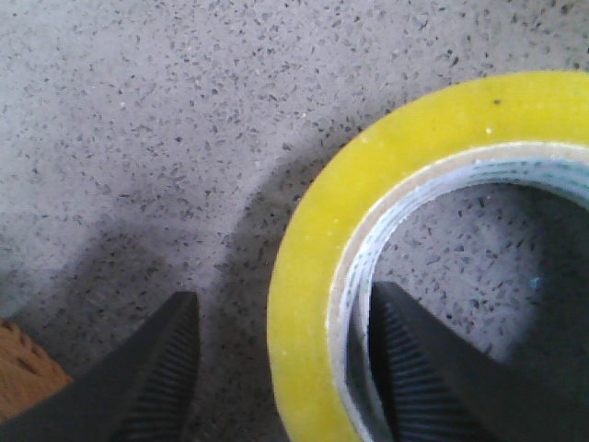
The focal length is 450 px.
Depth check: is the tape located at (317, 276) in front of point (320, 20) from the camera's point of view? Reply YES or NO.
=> YES
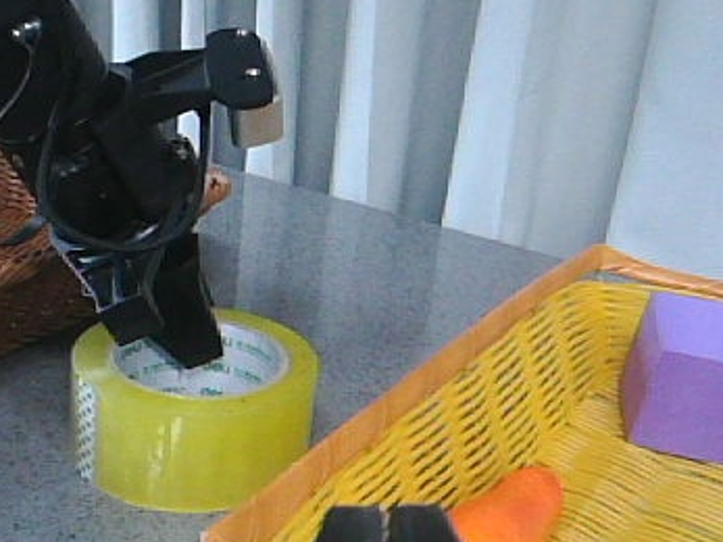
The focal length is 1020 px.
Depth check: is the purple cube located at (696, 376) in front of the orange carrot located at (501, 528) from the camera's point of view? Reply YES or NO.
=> NO
